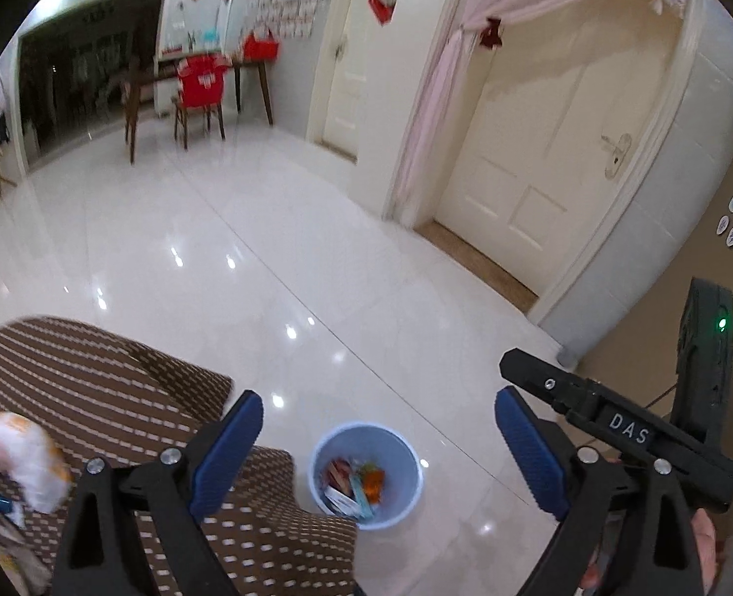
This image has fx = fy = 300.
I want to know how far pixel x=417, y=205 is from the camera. I'd estimate 1.670 m.
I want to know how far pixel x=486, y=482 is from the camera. I'd estimate 0.825 m.
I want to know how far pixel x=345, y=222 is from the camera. I'd estimate 1.669 m.
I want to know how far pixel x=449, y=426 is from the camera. I'd estimate 0.960 m.
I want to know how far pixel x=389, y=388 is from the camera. I'd estimate 1.023 m.
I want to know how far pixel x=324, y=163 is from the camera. I'd estimate 2.219 m.
